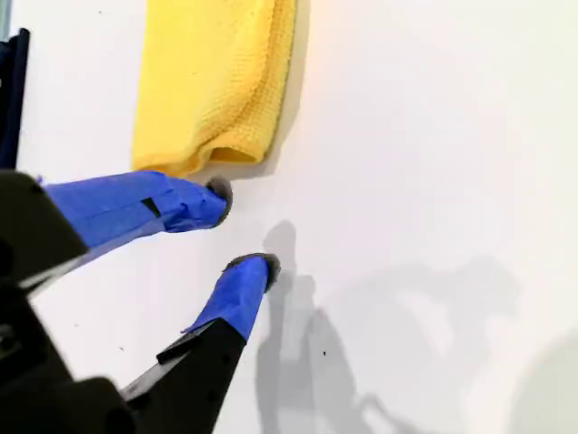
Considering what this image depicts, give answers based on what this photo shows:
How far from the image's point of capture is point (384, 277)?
0.598ft

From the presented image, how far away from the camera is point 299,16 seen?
0.229m

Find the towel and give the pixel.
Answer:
(217,73)

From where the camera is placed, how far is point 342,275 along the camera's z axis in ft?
0.643

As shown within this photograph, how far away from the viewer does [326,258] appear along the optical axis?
0.665 ft
